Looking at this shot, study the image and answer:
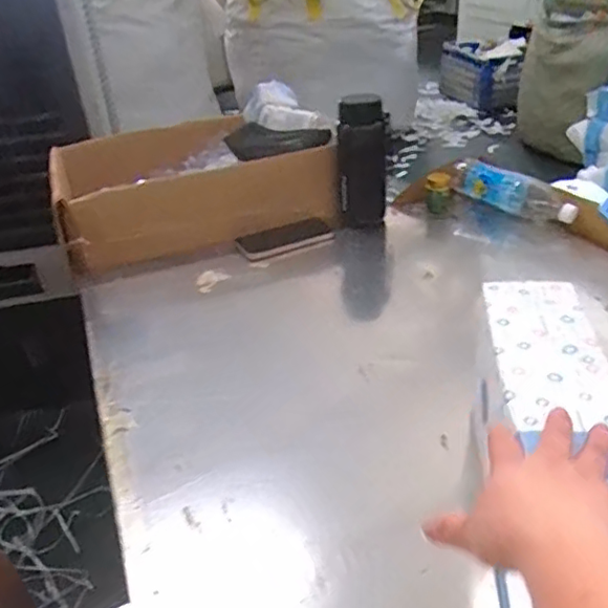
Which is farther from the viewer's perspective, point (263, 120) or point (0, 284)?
point (0, 284)

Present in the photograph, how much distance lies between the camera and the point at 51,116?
1.34 m

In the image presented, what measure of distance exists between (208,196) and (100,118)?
38.2cm

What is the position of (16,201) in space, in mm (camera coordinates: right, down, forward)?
(-680, -242, 1473)

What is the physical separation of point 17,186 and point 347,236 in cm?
84.5

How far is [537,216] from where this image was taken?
1.01m

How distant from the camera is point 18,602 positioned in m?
1.11

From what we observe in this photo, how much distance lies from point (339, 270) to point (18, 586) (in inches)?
31.47

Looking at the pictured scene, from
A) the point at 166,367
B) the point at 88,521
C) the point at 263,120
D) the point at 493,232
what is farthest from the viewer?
the point at 88,521

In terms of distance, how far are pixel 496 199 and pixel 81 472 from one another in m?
1.40

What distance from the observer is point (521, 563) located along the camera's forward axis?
1.020 ft

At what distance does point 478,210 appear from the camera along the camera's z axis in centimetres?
107.4

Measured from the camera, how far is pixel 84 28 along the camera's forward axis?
42.09 inches

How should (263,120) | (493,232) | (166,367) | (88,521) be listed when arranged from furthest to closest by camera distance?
1. (88,521)
2. (263,120)
3. (493,232)
4. (166,367)

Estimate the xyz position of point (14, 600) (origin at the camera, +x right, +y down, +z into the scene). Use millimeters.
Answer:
(-513, 524, 1102)

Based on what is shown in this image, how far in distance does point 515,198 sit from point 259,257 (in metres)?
0.43

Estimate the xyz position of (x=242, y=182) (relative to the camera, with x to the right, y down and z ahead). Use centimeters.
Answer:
(-11.1, -21.9, 112.8)

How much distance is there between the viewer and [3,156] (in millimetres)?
1501

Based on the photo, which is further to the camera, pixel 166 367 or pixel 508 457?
pixel 166 367

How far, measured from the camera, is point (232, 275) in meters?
0.99

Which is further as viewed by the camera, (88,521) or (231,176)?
(88,521)

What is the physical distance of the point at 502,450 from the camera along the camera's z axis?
0.40m

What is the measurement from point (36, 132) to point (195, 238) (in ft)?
1.80
